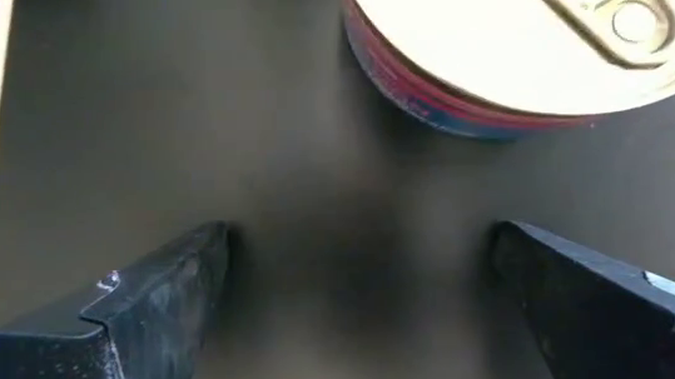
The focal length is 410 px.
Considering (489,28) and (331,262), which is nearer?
(489,28)

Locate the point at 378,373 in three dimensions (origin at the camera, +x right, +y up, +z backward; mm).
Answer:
(11, -51, -114)

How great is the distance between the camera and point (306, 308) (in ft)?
0.38

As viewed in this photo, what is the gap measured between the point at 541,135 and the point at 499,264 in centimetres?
3.8

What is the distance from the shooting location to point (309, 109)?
0.385ft

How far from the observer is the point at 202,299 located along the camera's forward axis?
9.0cm

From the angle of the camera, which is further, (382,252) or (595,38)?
(382,252)

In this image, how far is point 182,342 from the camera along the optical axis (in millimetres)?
81

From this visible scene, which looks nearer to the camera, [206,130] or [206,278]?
[206,278]

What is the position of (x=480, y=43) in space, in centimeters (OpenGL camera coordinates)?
(2.5, 2.6, -7.2)

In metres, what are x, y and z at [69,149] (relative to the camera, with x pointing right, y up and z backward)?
(-0.080, 0.012, -0.120)

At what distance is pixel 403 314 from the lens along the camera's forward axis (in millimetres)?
114

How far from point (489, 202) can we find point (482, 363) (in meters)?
0.04

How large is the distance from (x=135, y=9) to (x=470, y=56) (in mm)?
104

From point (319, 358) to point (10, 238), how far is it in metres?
0.10

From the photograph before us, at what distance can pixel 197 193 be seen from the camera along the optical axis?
11.7cm

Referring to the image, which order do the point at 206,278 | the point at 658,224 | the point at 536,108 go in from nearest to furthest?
the point at 536,108 → the point at 206,278 → the point at 658,224

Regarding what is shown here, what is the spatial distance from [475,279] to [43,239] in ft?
0.41

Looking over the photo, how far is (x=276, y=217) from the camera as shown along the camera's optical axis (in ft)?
0.38

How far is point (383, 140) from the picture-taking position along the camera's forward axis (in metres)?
0.12

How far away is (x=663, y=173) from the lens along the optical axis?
113 millimetres

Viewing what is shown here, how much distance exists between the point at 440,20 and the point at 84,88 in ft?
0.35

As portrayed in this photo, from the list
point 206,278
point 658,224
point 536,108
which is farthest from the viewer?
point 658,224
